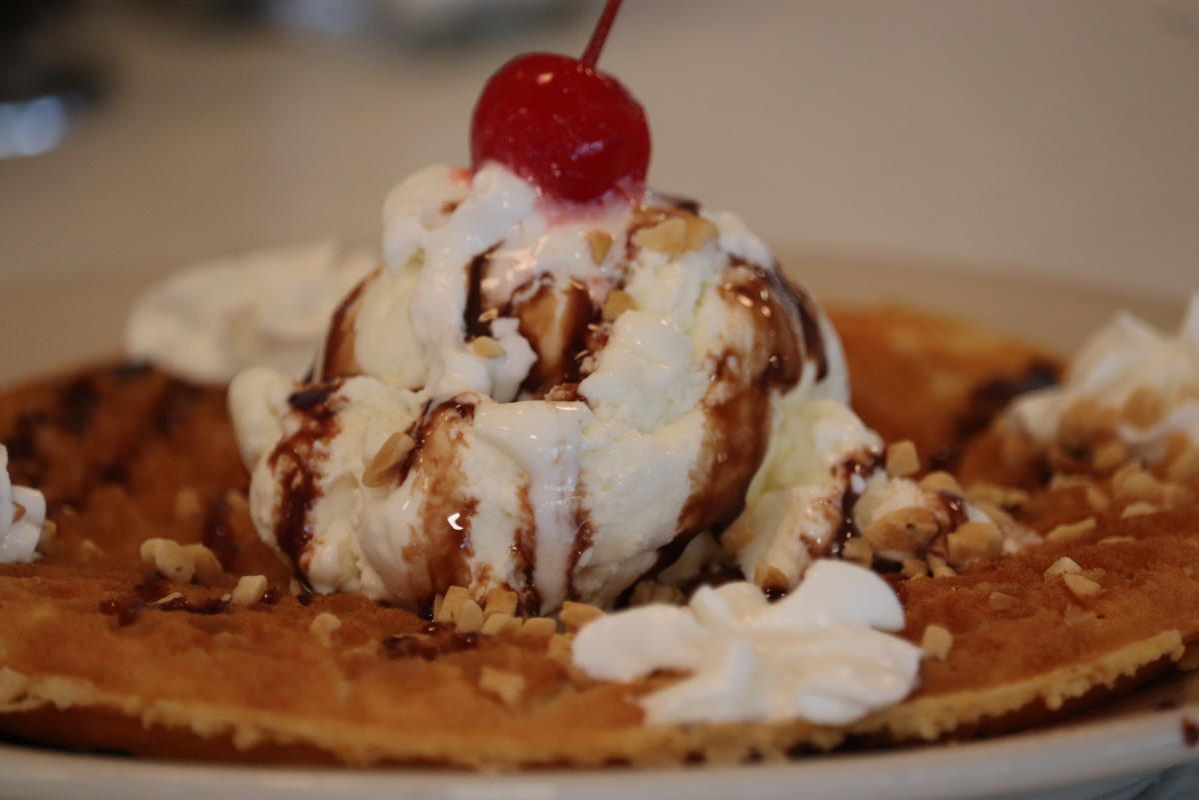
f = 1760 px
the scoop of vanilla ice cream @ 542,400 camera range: 20 cm
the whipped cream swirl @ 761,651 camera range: 17 cm
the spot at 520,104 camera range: 21 cm
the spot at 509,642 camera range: 19 cm
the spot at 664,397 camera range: 20 cm
